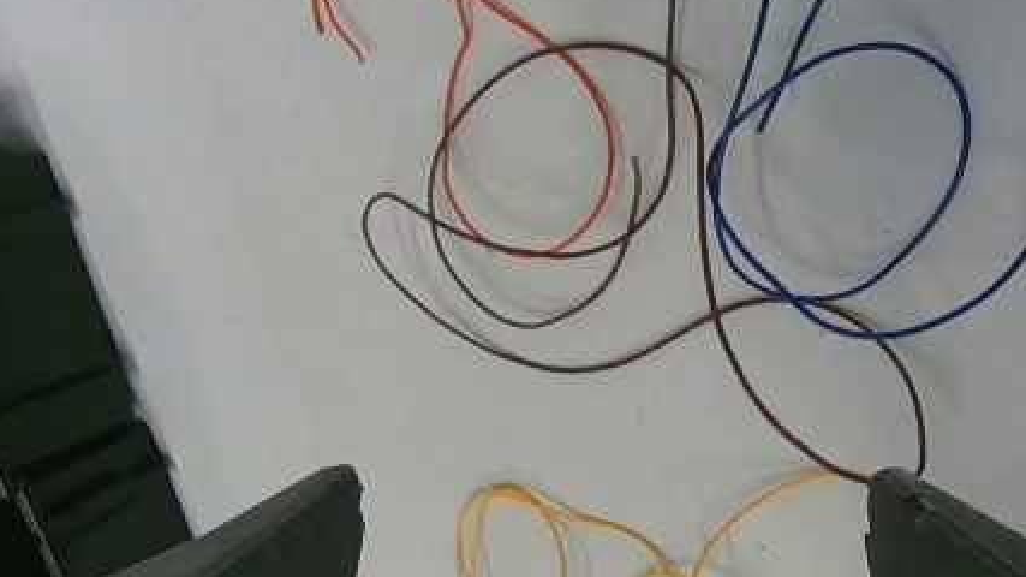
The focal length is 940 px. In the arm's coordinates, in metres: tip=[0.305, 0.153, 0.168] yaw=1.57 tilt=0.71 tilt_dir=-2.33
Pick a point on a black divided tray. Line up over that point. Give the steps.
Black divided tray: at (1, 470)
Spot straight below the gripper: (899, 245)
Error right in the picture ≈ -0.391 m
Error up in the picture ≈ -0.146 m
Picture right, in the arm's axes = (cos(yaw), sin(yaw)) = (cos(1.57), sin(1.57)) = (0.001, 1.000)
Picture up, in the arm's axes = (-sin(yaw), cos(yaw)) = (-1.000, 0.001)
Move = error right × picture right + error up × picture up = -0.391 × (0.001, 1.000) + (-0.146) × (-1.000, 0.001) = (0.146, -0.391) m
Target = tip + move = (0.305, 0.153) + (0.146, -0.391) = (0.451, -0.238) m
Distance to move = √(0.146² + (-0.391)²) = 0.417 m
Lined up before the move (within 0.02 m)? 0.417 ≥ 0.02, so no
